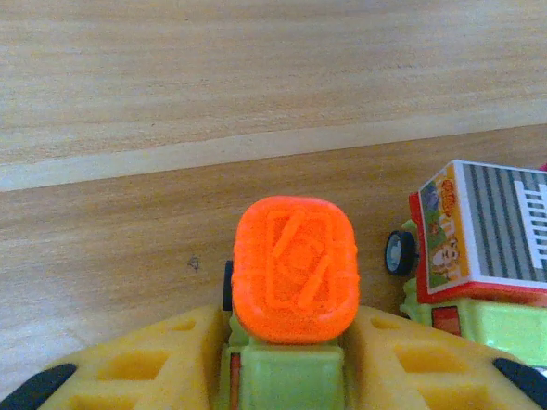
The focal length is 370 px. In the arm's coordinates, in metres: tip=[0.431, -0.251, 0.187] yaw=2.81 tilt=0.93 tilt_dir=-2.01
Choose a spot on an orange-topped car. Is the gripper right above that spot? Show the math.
Orange-topped car: pixel (295, 269)
Where the gripper would land: (282, 322)
Offset right in the image ≈ -0.003 m
Offset up in the image ≈ 0.005 m
Image right, in the arm's axes = (cos(yaw), sin(yaw)) = (cos(2.81), sin(2.81)) = (-0.946, 0.326)
Image up, in the arm's axes = (-sin(yaw), cos(yaw)) = (-0.326, -0.946)
Move = offset right × image right + offset up × image up = -0.003 × (-0.946, 0.326) + 0.005 × (-0.326, -0.946) = (0.001, -0.006) m
Target = tip + move = (0.431, -0.251) + (0.001, -0.006) = (0.432, -0.257) m
Length of the move = √(0.001² + (-0.006)²) = 0.006 m
Lined up (within 0.02 m)? 0.006 < 0.02, so yes
